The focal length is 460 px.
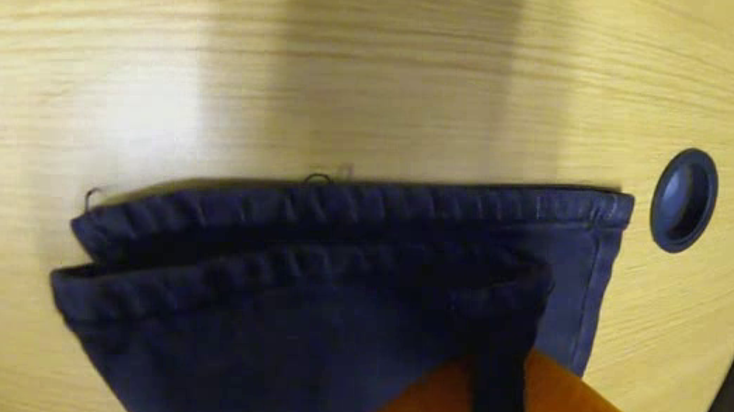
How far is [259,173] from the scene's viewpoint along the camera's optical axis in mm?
143

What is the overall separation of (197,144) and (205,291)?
5.1cm

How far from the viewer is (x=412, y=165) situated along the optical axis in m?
0.154

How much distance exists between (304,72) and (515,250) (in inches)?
4.05

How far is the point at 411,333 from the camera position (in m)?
0.154

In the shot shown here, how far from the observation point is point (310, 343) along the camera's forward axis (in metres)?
0.146

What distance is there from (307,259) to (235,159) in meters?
0.042

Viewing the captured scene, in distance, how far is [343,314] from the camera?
0.147 metres

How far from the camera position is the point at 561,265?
0.171 metres

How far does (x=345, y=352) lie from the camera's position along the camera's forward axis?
0.150m

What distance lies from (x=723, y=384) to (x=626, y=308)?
0.218 m

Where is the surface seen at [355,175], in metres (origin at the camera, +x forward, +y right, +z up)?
(0.150, -0.004, 0.011)

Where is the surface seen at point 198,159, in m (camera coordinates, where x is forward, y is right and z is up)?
(0.137, -0.055, 0.015)

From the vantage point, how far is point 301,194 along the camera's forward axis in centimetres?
13.7

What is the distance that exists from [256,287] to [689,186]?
0.217m

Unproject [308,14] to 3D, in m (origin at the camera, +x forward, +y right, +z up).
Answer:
(0.131, -0.022, 0.067)

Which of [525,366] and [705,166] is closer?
[525,366]

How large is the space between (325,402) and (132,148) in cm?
11.8

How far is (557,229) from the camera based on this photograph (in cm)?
16.4
